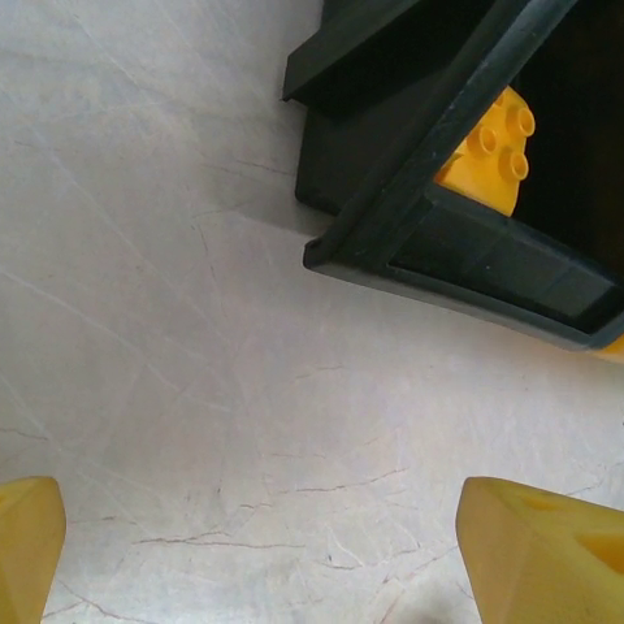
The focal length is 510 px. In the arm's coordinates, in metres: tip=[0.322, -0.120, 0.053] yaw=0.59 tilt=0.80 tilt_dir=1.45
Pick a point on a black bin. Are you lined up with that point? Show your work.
Black bin: at (459, 254)
Going straight down, the gripper lands at: (177, 475)
Offset right in the image: about 0.054 m
Offset up in the image: about 0.052 m
Image right, in the arm's axes = (cos(yaw), sin(yaw)) = (cos(0.59), sin(0.59)) = (0.831, 0.556)
Image up, in the arm's axes = (-sin(yaw), cos(yaw)) = (-0.556, 0.831)
Move = offset right * image right + offset up * image up = 0.054 * (0.831, 0.556) + 0.052 * (-0.556, 0.831) = (0.016, 0.073) m
New position = tip + move = (0.322, -0.120) + (0.016, 0.073) = (0.338, -0.047) m
Distance to move = sqrt(0.016^2 + 0.073^2) = 0.075 m
Lined up (within 0.02 m)? 0.075 >= 0.02, so no
